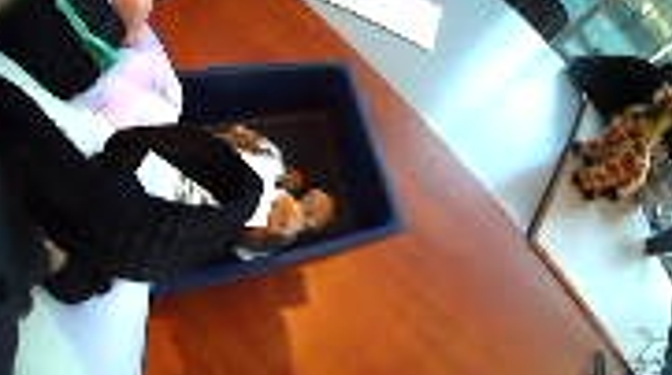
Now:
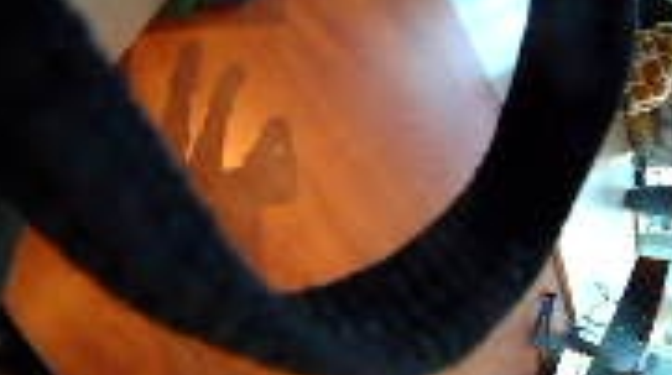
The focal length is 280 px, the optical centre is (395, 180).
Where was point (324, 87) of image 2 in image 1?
[418, 269]
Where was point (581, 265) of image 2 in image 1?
[619, 320]
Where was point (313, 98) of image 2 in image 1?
[413, 279]
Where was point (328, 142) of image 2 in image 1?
[428, 304]
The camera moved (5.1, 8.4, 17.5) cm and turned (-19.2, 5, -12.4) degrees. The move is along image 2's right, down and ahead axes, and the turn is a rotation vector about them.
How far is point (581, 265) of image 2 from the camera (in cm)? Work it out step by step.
In image 1: (619, 320)
Lens distortion: too large to triangulate
Estimated depth ≈ 51.9 cm
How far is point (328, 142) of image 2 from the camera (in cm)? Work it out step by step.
In image 1: (428, 304)
Lens distortion: too large to triangulate
Estimated depth ≈ 26.2 cm
